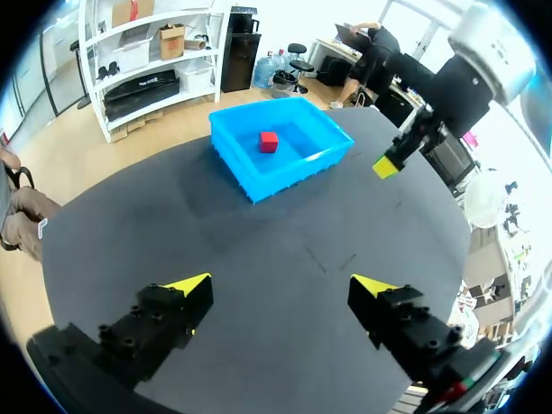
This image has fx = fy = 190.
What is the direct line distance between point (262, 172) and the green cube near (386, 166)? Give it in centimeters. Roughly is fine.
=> About 21 cm
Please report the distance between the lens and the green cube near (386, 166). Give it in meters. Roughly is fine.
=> About 0.19 m
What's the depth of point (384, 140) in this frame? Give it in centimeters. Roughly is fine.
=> About 53 cm
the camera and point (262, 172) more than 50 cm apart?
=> No
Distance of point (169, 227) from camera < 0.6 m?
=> Yes
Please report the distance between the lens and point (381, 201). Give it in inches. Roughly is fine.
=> About 15 in
